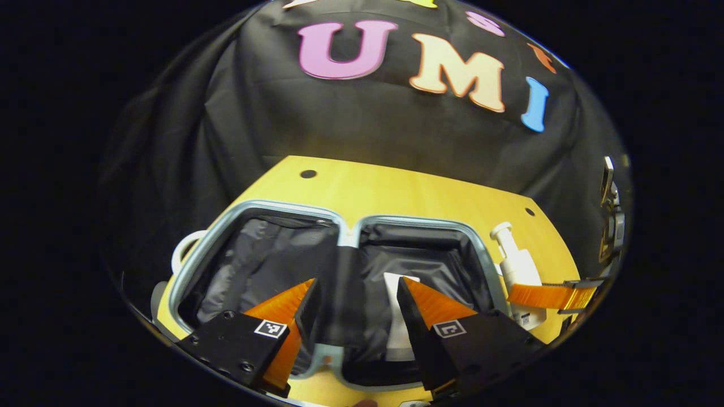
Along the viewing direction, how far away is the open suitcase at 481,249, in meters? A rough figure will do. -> The depth is 0.24m.
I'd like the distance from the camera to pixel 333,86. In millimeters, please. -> About 445mm.
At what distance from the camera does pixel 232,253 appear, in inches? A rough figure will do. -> Depth: 9in.
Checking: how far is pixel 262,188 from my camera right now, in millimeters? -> Its depth is about 458mm.
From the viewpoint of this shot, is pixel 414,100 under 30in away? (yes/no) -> Yes.
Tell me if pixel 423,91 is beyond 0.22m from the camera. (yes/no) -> Yes.
